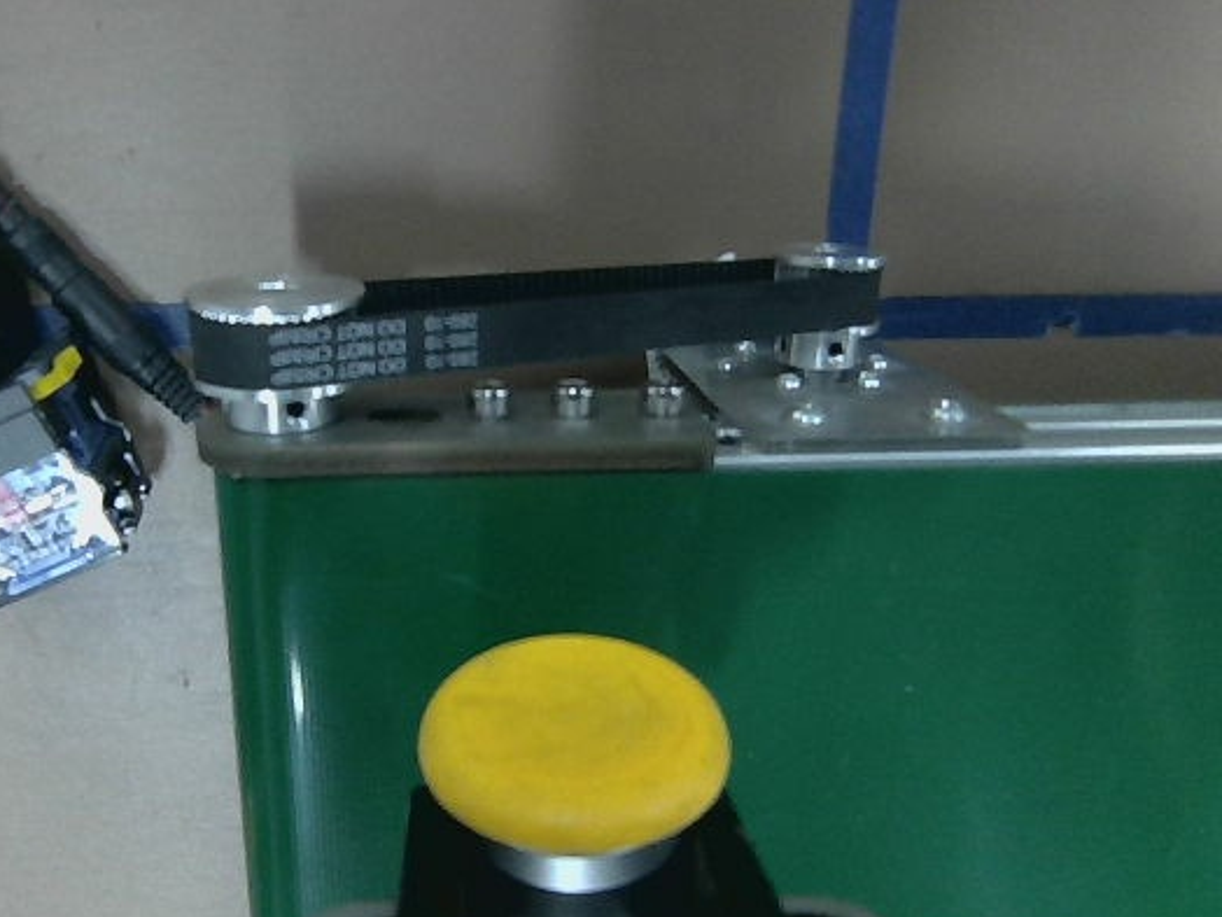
The real-world width of the yellow-capped push-button is close to 1.6 inches.
Relative to the camera, the yellow-capped push-button sits at a depth of 5.4 inches.
